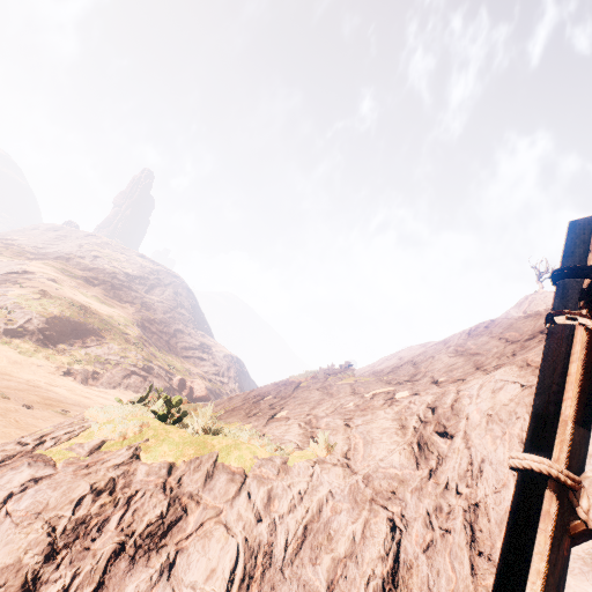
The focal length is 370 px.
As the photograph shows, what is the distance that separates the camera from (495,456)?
5134mm

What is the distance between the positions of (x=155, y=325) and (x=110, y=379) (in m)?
27.8

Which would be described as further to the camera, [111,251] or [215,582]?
[111,251]

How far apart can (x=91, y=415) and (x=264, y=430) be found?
2955 millimetres

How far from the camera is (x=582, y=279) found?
2.36 meters

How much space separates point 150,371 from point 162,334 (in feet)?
72.1

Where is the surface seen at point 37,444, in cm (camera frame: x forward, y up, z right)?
(455, -184, -322)

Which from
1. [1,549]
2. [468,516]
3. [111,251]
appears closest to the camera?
[1,549]

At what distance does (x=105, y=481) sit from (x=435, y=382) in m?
6.37

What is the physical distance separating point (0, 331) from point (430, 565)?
3303 centimetres

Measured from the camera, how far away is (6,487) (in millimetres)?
3658

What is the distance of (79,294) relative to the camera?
46.3 m

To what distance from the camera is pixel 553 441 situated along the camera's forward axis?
7.05 ft

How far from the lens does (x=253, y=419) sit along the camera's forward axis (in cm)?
828

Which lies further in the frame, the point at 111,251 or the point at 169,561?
the point at 111,251

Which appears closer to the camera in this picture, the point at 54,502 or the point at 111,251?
the point at 54,502

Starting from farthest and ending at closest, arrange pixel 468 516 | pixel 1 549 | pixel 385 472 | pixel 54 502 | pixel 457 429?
pixel 457 429 > pixel 385 472 > pixel 468 516 > pixel 54 502 > pixel 1 549

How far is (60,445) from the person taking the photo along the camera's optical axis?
4.49m

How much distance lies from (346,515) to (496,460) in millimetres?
2146

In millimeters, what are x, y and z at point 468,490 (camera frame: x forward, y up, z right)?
(4887, -2429, 2147)

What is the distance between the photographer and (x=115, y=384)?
31.8 m

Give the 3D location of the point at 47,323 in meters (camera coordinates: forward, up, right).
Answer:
(31.20, -2.31, -21.53)

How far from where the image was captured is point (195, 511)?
3977mm
